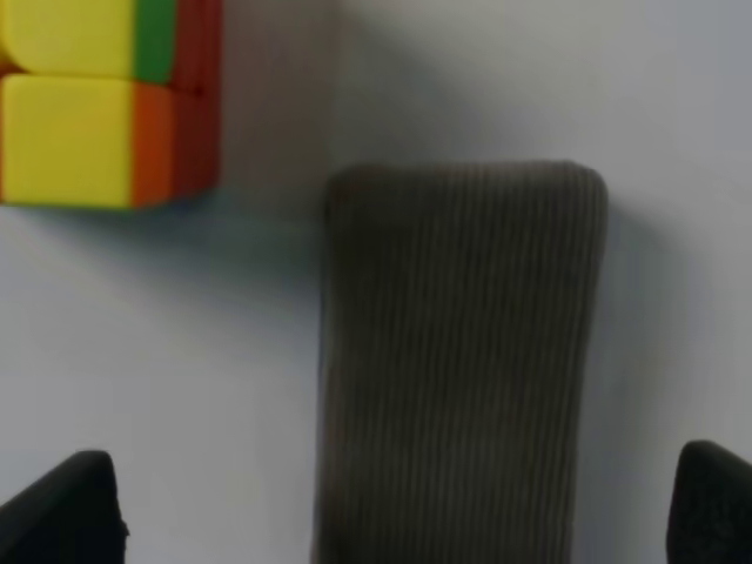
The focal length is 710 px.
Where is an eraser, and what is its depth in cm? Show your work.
Position in the image: (458, 354)
Endpoints: (319, 359), (582, 367)
Apparent size = sqrt((582 - 319)^2 + (367 - 359)^2) = 263 px
Actual size: about 6.0 cm
Distance from the camera = focal length * actual size / apparent size = 710 * 6.0 / 263 = 16.2 cm
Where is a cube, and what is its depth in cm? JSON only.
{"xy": [107, 99], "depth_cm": 11.0}
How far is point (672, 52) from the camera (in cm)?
16.8
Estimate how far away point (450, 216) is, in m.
0.154
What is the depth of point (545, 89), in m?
0.169
